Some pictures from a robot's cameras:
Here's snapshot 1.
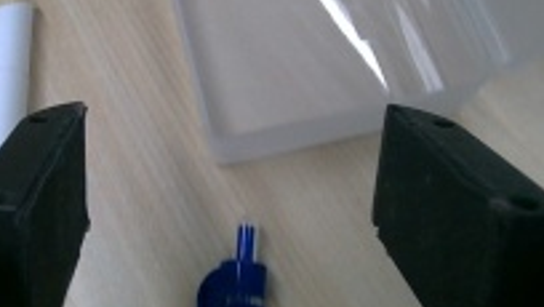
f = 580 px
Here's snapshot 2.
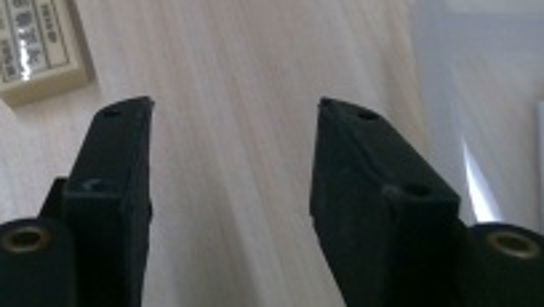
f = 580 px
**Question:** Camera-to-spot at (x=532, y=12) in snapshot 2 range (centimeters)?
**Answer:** ~17.9 centimetres

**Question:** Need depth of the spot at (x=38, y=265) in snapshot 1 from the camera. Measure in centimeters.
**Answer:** ~7.1 centimetres

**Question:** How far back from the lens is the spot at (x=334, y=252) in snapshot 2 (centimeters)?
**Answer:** ~9.6 centimetres

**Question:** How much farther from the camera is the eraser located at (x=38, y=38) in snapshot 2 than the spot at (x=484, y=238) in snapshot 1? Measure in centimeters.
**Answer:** 6.5 centimetres

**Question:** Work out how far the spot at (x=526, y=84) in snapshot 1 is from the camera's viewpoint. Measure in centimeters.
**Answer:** ~17.1 centimetres

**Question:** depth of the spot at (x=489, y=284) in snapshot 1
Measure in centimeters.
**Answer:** ~7.8 centimetres

